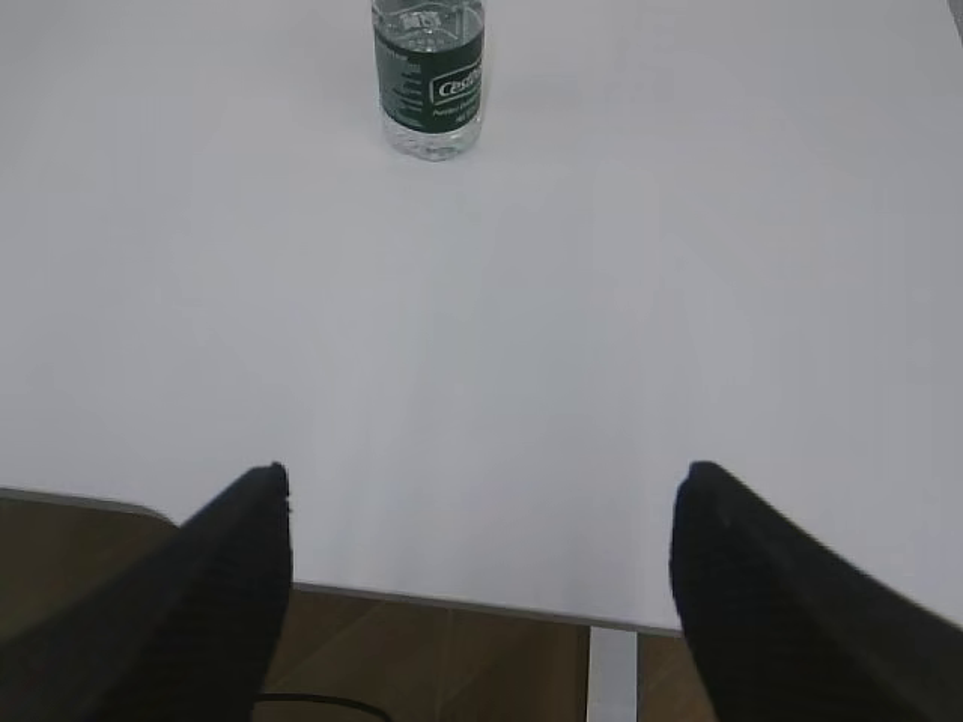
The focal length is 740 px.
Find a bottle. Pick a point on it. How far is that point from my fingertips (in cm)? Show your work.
Where the fingertips would meet: pixel (477, 488), depth ≈ 12.1 cm
Bottle: pixel (431, 72), depth ≈ 37.7 cm
Forward = object depth - fingertip depth = 37.7 - 12.1 = 25.6 cm
Right of the fingertips ≈ -2.6 cm
Down from the fingertips ≈ -15.8 cm
Straight-line distance = √(forward² + right² + down²) = √(25.6² + (-2.6)² + (-15.8)²) = 30.2 cm
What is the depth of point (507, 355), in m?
0.370
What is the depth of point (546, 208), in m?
0.421
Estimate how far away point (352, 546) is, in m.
0.320
